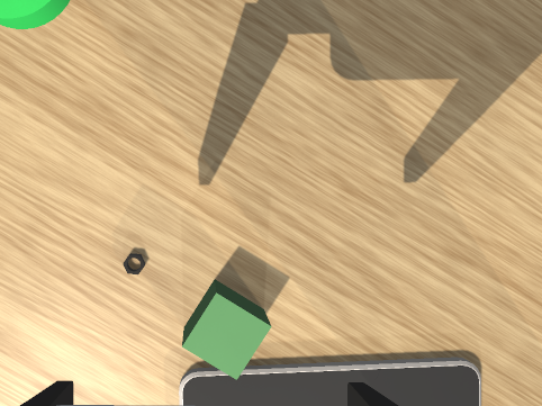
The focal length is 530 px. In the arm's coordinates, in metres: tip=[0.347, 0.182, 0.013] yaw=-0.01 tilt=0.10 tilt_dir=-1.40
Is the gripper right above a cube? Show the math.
Cube: at (225, 330)
Spot straight below the gripper: (206, 322)
Gap right in the image ≈ 0.008 m
Gap up in the image ≈ -0.004 m
Image right, in the arm's axes = (cos(yaw), sin(yaw)) = (cos(-0.01), sin(-0.01)) = (1.000, -0.010)
Image up, in the arm's axes = (-sin(yaw), cos(yaw)) = (0.010, 1.000)
Move = gap right · image right + gap up · image up = 0.008 · (1.000, -0.010) + (-0.004) · (0.010, 1.000) = (0.008, -0.004) m
Target = tip + move = (0.347, 0.182) + (0.008, -0.004) = (0.355, 0.178) m
Distance to move = √(0.008² + (-0.004)²) = 0.009 m
Lined up (within 0.02 m)? 0.009 < 0.02, so yes
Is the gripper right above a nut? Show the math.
Nut: at (132, 270)
Spot straight below the gripper: (206, 322)
Gap right in the image ≈ -0.037 m
Gap up in the image ≈ 0.019 m
Image right, in the arm's axes = (cos(yaw), sin(yaw)) = (cos(-0.01), sin(-0.01)) = (1.000, -0.010)
Image up, in the arm's axes = (-sin(yaw), cos(yaw)) = (0.010, 1.000)
Move = gap right · image right + gap up · image up = -0.037 · (1.000, -0.010) + 0.019 · (0.010, 1.000) = (-0.037, 0.019) m
Target = tip + move = (0.347, 0.182) + (-0.037, 0.019) = (0.310, 0.201) m
Distance to move = √((-0.037)² + 0.019²) = 0.042 m
Lined up (within 0.02 m)? 0.042 ≥ 0.02, so no
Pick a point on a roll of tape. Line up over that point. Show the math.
Roll of tape: at (18, 3)
Spot straight below the gripper: (206, 322)
Gap right in the image ≈ -0.085 m
Gap up in the image ≈ 0.144 m
Image right, in the arm's axes = (cos(yaw), sin(yaw)) = (cos(-0.01), sin(-0.01)) = (1.000, -0.010)
Image up, in the arm's axes = (-sin(yaw), cos(yaw)) = (0.010, 1.000)
Move = gap right · image right + gap up · image up = -0.085 · (1.000, -0.010) + 0.144 · (0.010, 1.000) = (-0.084, 0.145) m
Target = tip + move = (0.347, 0.182) + (-0.084, 0.145) = (0.263, 0.327) m
Distance to move = √((-0.084)² + 0.145²) = 0.168 m
Lined up before moving (within 0.02 m)? 0.168 ≥ 0.02, so no
